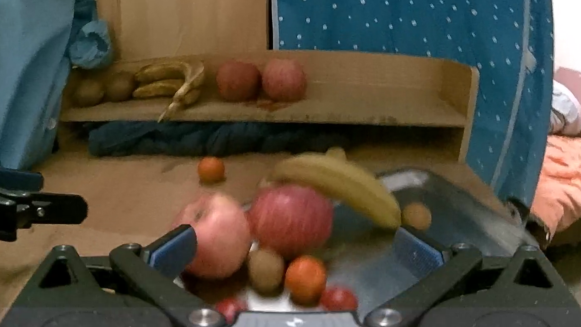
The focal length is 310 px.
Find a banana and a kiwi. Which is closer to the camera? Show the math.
Banana: pixel (346, 182), depth ≈ 25.8 cm
Kiwi: pixel (121, 84), depth ≈ 46.1 cm
Compare the depths: 25.8 < 46.1
Answer: banana
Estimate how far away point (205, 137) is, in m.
0.426
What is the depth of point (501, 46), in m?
0.397
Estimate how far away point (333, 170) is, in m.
0.262
